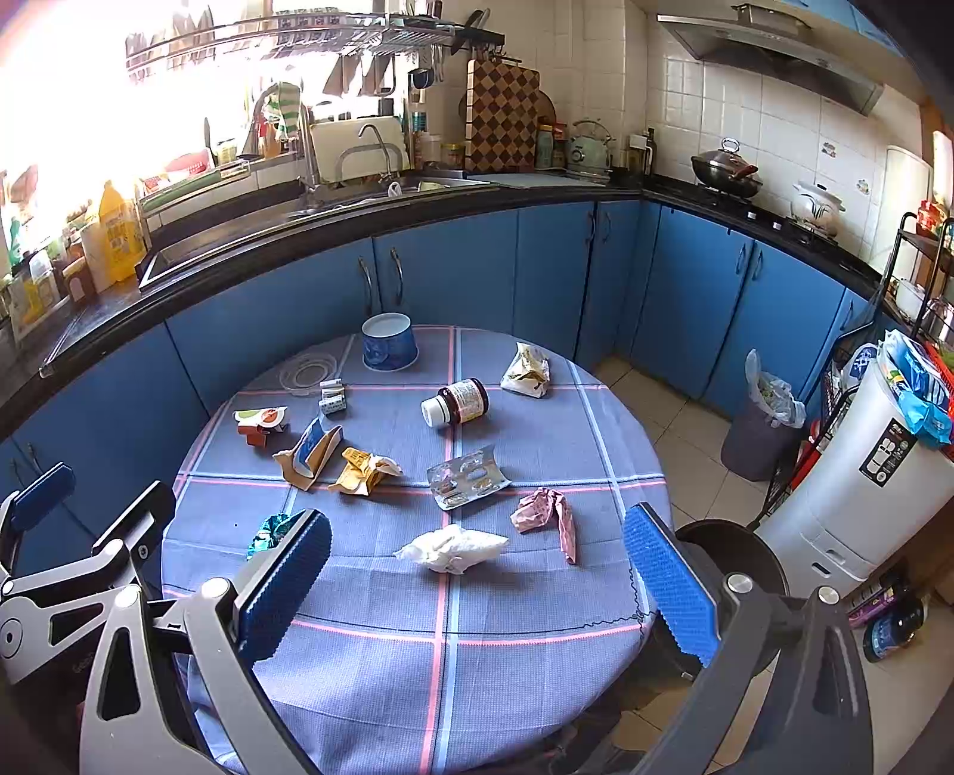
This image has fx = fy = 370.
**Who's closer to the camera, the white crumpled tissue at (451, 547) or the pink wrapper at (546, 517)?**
white crumpled tissue

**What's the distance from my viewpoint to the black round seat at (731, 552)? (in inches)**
15.0

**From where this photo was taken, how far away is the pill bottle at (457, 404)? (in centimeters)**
39.8

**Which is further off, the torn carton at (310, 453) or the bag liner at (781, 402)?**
bag liner

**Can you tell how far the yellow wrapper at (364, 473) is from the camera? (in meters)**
0.349

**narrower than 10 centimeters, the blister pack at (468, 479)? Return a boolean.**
True

